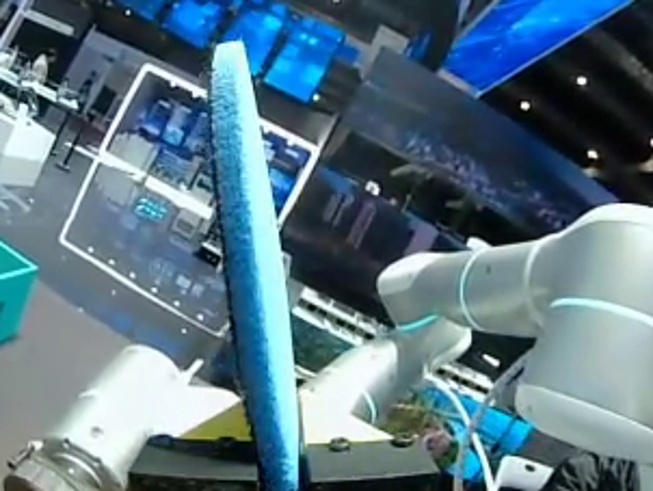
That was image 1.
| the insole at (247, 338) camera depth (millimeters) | 82 |
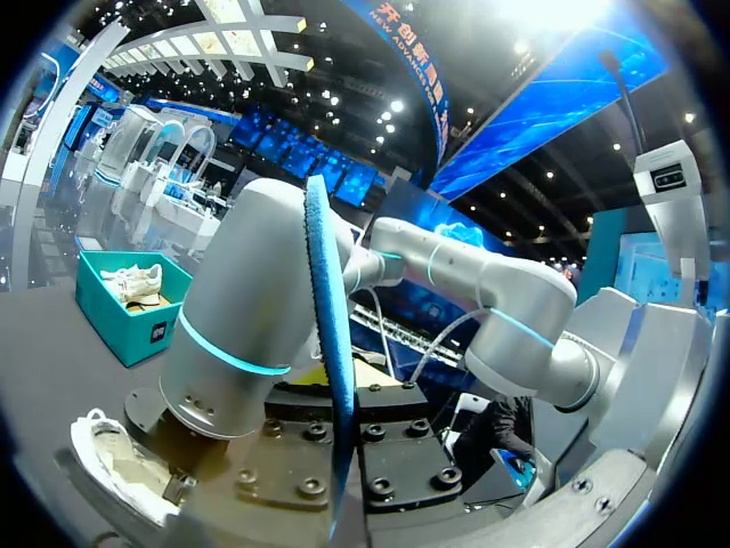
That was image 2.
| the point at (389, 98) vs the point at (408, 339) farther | point at (389, 98) |
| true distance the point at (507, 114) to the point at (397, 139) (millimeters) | 3214 |
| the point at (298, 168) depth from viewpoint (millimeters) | 6421 |
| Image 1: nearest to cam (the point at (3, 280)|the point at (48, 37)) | point at (3, 280) |
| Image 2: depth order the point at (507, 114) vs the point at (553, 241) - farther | point at (553, 241) |
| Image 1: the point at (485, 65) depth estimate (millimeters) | 5273 |
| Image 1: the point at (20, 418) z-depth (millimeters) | 490 |
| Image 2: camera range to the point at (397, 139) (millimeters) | 5407 |
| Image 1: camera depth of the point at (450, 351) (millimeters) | 640 |
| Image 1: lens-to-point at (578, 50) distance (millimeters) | 4797 |
